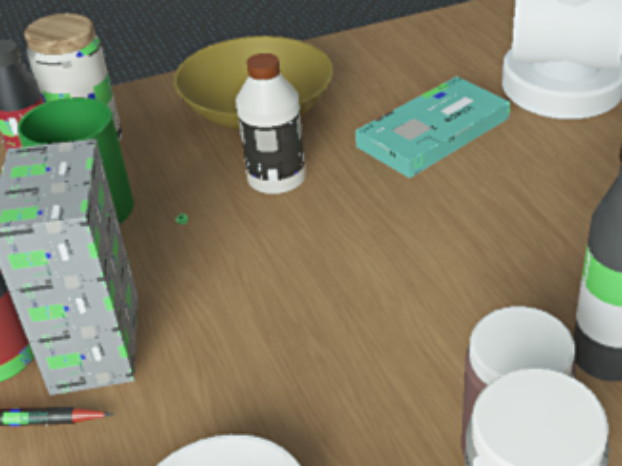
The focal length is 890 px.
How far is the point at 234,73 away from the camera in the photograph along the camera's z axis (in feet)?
3.474

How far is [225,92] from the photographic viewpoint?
1047 millimetres

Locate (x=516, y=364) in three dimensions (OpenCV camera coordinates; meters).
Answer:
(0.130, 0.084, 0.556)

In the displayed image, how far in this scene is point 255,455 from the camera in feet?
2.085

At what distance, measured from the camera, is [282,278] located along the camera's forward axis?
80.8 cm

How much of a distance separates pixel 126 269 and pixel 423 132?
1.124ft

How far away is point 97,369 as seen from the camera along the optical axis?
2.355ft

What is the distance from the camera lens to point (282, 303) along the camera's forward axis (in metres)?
0.784

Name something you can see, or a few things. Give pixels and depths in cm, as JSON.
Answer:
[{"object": "bottle", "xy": [271, 128], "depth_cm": 85.5}]

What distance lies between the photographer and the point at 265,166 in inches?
34.83

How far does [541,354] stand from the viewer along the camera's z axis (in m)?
0.560

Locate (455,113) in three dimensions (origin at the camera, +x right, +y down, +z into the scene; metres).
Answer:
(0.157, -0.131, 0.954)
